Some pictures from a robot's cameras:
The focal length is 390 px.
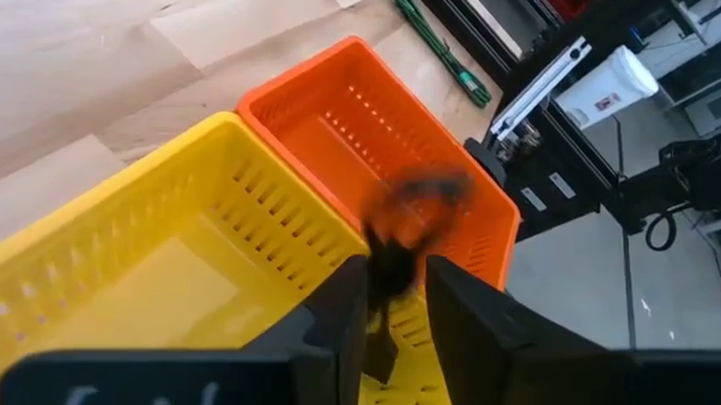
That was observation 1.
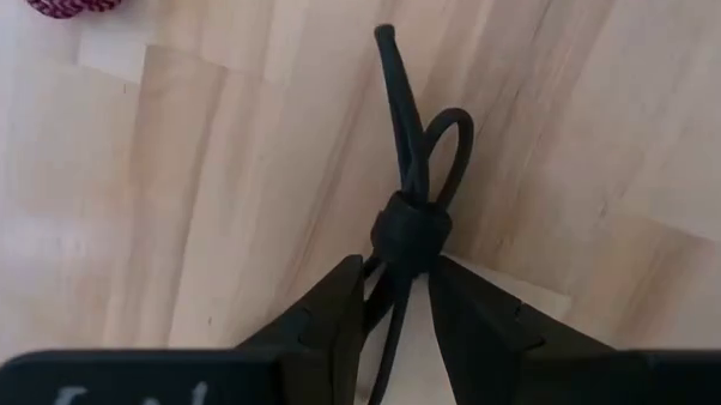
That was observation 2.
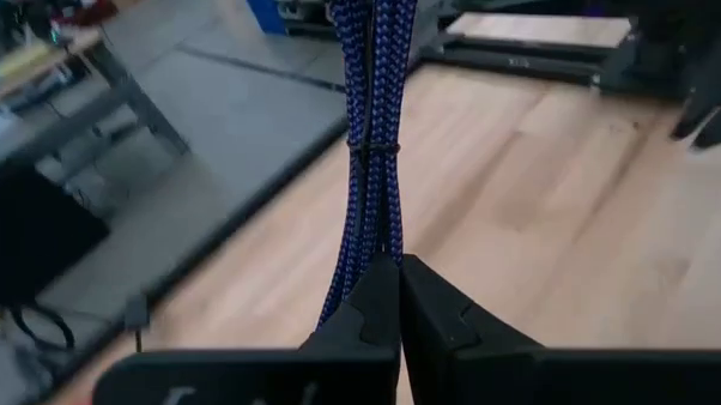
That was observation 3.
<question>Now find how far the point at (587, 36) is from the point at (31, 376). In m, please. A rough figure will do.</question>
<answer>0.92 metres</answer>
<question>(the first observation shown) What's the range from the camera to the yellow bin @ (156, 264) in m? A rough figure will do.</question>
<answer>0.17 metres</answer>
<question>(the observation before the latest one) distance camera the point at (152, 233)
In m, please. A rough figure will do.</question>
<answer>0.12 metres</answer>
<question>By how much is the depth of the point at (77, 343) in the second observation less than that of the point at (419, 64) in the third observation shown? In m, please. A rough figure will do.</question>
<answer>0.60 metres</answer>
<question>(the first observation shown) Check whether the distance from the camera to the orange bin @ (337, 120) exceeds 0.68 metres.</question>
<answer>no</answer>
